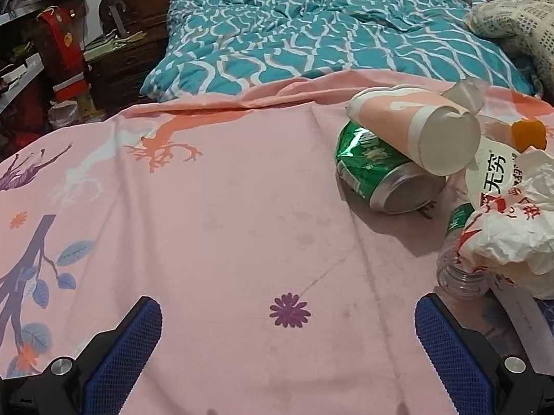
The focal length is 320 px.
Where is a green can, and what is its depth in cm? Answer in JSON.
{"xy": [383, 176], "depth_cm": 23.0}
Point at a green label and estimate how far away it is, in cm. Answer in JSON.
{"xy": [460, 215], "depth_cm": 19.5}
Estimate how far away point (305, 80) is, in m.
0.476
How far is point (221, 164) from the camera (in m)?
0.337
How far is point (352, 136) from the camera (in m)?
0.275
